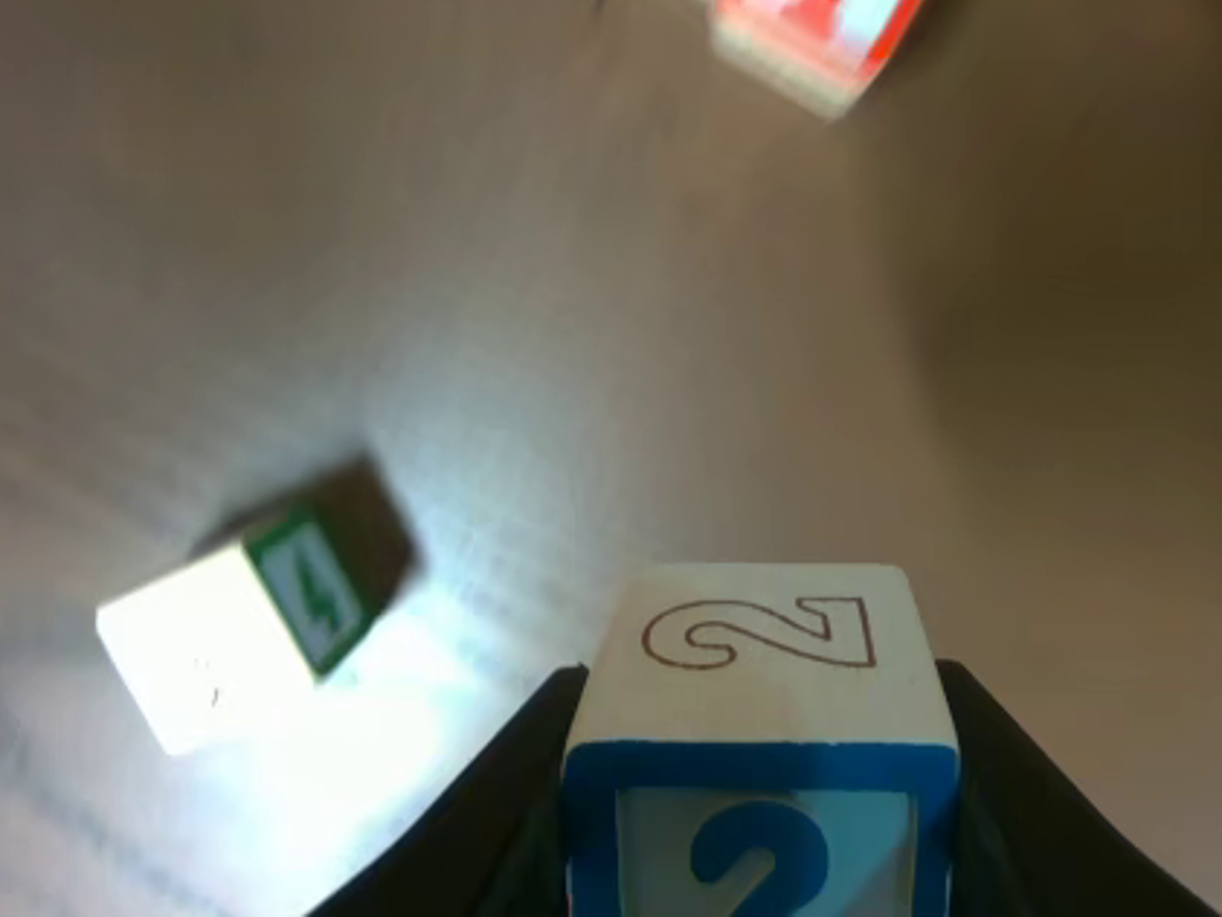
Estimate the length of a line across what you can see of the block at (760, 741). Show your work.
Real size ≈ 2.9 cm
Edges: (570, 741), (953, 741)
Apparent size = 953 - 570 = 383 px
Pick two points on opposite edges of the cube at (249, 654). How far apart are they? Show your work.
Real size ≈ 3.1 cm
Edges: (202, 559), (278, 712)
Apparent size = √((278 - 202)² + (712 - 559)²) = 171 px
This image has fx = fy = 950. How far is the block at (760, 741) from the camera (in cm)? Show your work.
Distance from the camera = focal length × real size / apparent size = 950 × 2.9 / 383 = 7.2 cm
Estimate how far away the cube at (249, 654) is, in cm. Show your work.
Distance from the camera = focal length × real size / apparent size = 950 × 3.1 / 171 = 17.2 cm
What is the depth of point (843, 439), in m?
0.192
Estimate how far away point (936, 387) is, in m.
0.191
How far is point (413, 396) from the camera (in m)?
0.190
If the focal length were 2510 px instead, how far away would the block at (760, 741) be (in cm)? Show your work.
Distance from the camera = focal length × real size / apparent size = 2510 × 2.9 / 383 = 19.0 cm
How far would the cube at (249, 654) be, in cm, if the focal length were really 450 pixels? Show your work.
Distance from the camera = focal length × real size / apparent size = 450 × 3.1 / 171 = 8.2 cm
